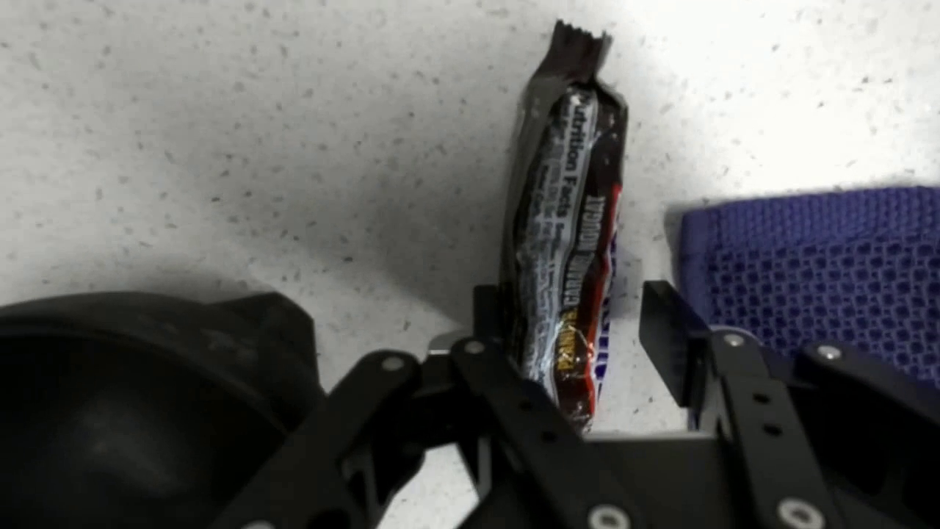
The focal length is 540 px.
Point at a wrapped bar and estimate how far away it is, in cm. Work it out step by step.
Location: (566, 242)
Edge pixels: (506, 221), (615, 231)
Span in the image = sqrt((615 - 506)^2 + (231 - 221)^2) = 109 px
Actual span ≈ 2.9 cm
Depth = focal length * actual span / span in the image = 540 * 2.9 / 109 = 14.4 cm
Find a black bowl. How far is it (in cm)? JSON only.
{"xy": [139, 425], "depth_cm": 18.7}
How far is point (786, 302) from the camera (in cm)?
16.9
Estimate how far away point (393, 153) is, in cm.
15.9
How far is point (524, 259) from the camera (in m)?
0.144
